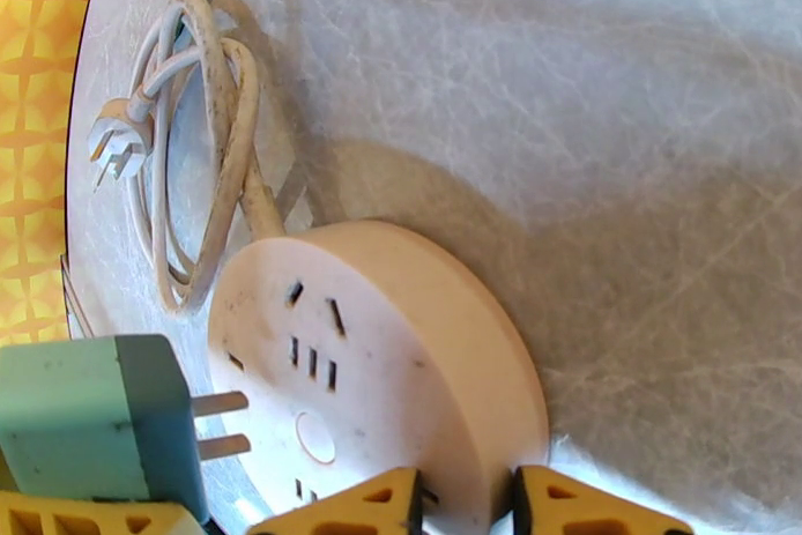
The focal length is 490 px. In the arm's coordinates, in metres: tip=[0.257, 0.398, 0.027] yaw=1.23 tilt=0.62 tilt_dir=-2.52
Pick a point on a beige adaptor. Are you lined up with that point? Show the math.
Beige adaptor: pixel (373, 357)
Spot straight below the gripper: (479, 468)
Gap right in the image ≈ -0.019 m
Gap up in the image ≈ 0.024 m
Image right, in the arm's axes = (cos(yaw), sin(yaw)) = (cos(1.23), sin(1.23)) = (0.334, 0.942)
Image up, in the arm's axes = (-sin(yaw), cos(yaw)) = (-0.942, 0.334)
Move = gap right · image right + gap up · image up = -0.019 · (0.334, 0.942) + 0.024 · (-0.942, 0.334) = (-0.029, -0.010) m
Goal = tip + move = (0.257, 0.398) + (-0.029, -0.010) = (0.228, 0.388) m
Length of the move = √((-0.029)² + (-0.010)²) = 0.031 m
Lined up (within 0.02 m)? 0.031 ≥ 0.02, so no
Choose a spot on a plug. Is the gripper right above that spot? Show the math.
Plug: pixel (120, 140)
Spot straight below the gripper: (479, 468)
Gap right in the image ≈ -0.177 m
Gap up in the image ≈ 0.076 m
Image right, in the arm's axes = (cos(yaw), sin(yaw)) = (cos(1.23), sin(1.23)) = (0.334, 0.942)
Image up, in the arm's axes = (-sin(yaw), cos(yaw)) = (-0.942, 0.334)
Move = gap right · image right + gap up · image up = -0.177 · (0.334, 0.942) + 0.076 · (-0.942, 0.334) = (-0.131, -0.141) m
Goal = tip + move = (0.257, 0.398) + (-0.131, -0.141) = (0.126, 0.257) m
Length of the move = √((-0.131)² + (-0.141)²) = 0.192 m
Lined up (within 0.02 m)? 0.192 ≥ 0.02, so no
